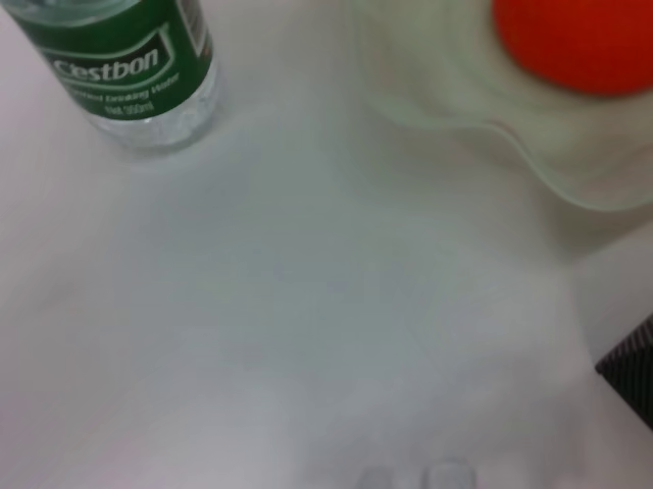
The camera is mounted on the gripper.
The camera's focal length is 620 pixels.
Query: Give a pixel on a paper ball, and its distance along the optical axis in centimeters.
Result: No paper ball in view, so I can't say.
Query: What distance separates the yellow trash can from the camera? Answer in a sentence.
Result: I don't see the yellow trash can anywhere in the frame.
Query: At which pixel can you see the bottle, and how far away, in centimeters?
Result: (x=132, y=70), 20.4 cm
